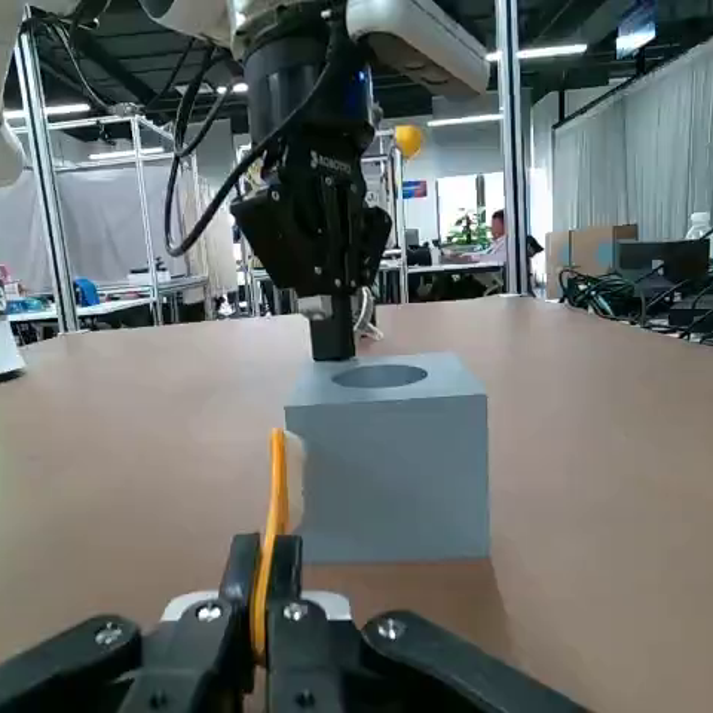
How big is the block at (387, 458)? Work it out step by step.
Physical size ≈ 10.8 cm
Opposite edges: (384, 357), (391, 561)
Size in the image = √((391 - 384)² + (561 - 357)²) = 204 px
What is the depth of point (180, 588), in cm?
26.5
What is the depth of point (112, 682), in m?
0.10
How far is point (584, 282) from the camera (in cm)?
109.9
